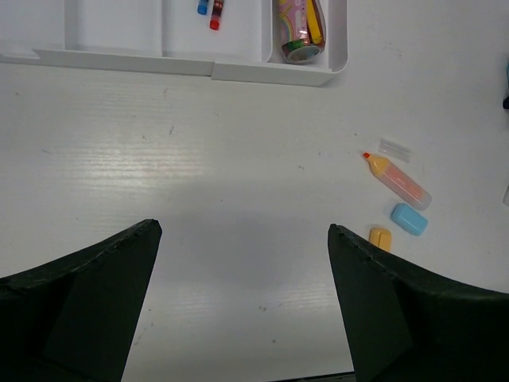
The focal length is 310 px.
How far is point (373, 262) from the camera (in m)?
0.094
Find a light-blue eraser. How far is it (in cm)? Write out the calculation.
Location: (406, 216)
Opposite edges: (394, 208), (423, 230)
Apparent size = √((423 − 394)² + (230 − 208)²) = 36 px
Physical size ≈ 4.4 cm
Depth = focal length × physical size / apparent size = 310 × 4.4 / 36 = 37.9 cm
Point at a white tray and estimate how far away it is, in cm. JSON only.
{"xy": [157, 36], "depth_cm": 30.6}
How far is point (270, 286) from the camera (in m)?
0.342
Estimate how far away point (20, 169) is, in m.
0.287
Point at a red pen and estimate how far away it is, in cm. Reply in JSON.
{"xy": [218, 13], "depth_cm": 31.3}
